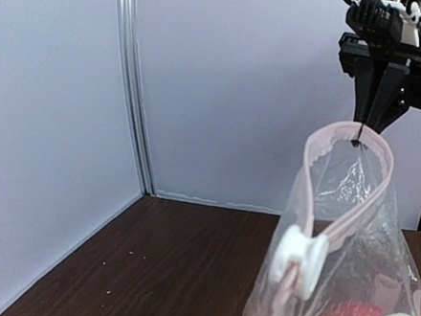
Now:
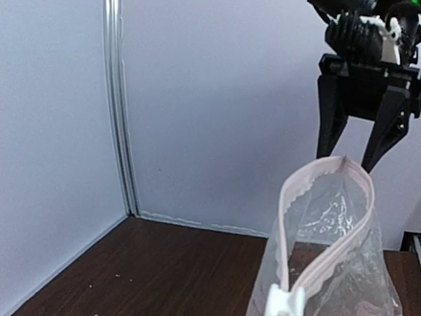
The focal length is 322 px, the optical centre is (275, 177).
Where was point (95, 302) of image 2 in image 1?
[108, 279]
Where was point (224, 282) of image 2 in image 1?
[238, 259]
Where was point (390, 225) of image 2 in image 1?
[408, 205]
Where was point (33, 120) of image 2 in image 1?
[48, 99]
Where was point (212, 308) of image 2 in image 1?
[226, 285]
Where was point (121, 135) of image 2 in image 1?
[136, 114]
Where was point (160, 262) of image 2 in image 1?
[174, 240]
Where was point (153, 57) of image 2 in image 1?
[168, 36]
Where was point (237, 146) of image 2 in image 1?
[253, 123]
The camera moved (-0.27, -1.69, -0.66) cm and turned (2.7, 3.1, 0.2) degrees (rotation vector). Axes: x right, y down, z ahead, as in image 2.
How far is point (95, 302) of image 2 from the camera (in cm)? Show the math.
Same point in image 1: (108, 279)
Lens distortion: too large to triangulate
Depth by eye ≈ 47.9 cm
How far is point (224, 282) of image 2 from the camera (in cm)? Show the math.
Same point in image 1: (238, 259)
Lens distortion: too large to triangulate
Depth by eye ≈ 55.4 cm
